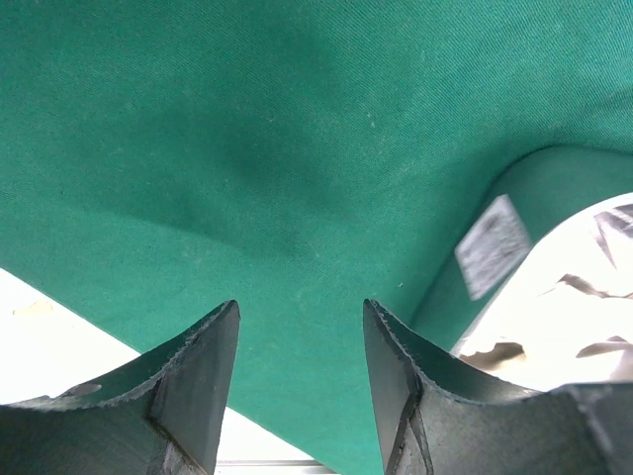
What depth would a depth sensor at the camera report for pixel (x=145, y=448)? 0.066 meters.
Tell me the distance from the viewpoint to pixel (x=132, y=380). 0.077 meters.
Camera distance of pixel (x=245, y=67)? 0.122 meters.
